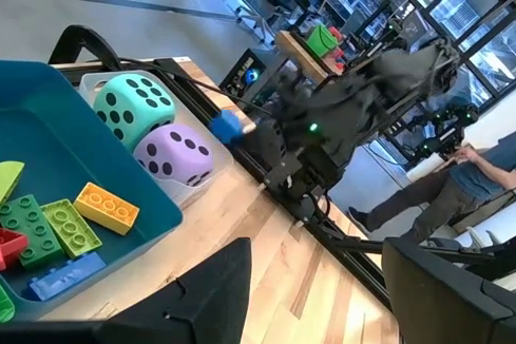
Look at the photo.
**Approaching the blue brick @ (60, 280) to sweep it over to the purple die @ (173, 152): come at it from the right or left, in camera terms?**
Left

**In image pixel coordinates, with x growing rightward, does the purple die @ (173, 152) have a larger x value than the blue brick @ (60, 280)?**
Yes

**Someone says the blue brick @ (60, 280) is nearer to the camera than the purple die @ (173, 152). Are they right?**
Yes

